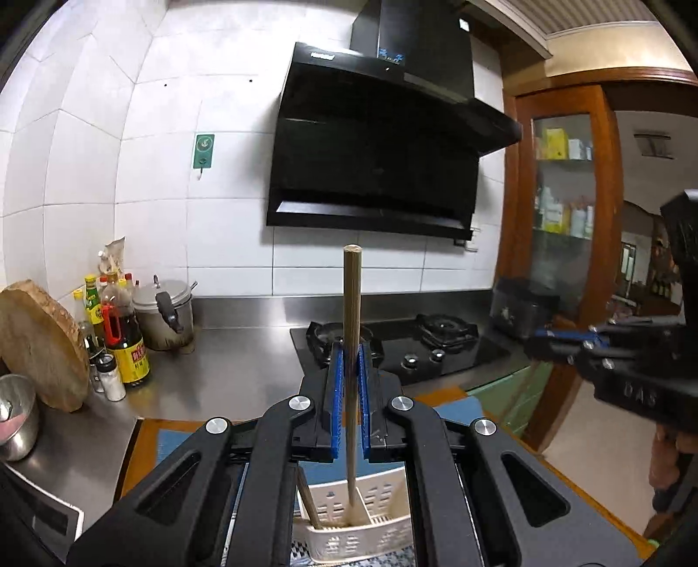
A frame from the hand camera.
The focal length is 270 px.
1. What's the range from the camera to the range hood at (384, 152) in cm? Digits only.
91.1
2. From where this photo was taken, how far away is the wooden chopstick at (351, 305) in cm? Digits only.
10.6
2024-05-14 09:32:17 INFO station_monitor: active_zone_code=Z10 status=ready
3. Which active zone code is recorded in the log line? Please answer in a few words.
Zone code Z10
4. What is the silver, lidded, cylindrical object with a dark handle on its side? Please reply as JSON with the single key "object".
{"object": "metal pot"}
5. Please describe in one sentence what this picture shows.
The picture shows a kitchen with a steel countertop, a gas stove beneath a black range hood, and a black gripper holding a wooden stick above a white perforated basket.
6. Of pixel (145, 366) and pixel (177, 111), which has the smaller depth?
pixel (145, 366)
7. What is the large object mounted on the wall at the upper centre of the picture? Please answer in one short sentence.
It is a black range hood.
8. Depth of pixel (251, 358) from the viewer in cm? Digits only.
76.1
